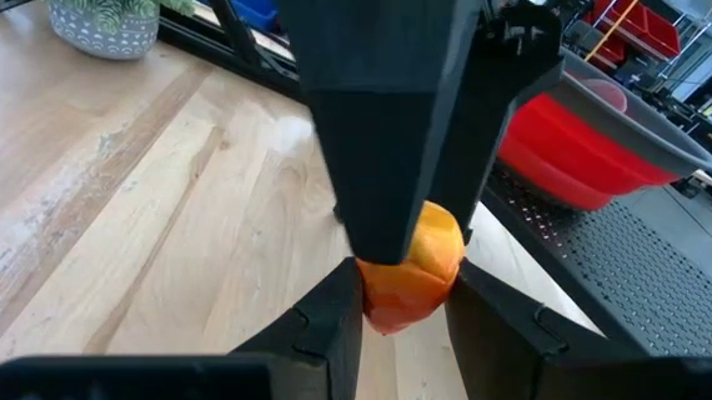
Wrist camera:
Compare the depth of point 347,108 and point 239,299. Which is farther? point 239,299
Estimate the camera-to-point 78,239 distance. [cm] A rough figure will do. 26
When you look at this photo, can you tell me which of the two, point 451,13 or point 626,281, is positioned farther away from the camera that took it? point 626,281
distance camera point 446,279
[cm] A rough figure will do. 9
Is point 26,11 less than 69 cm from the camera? yes
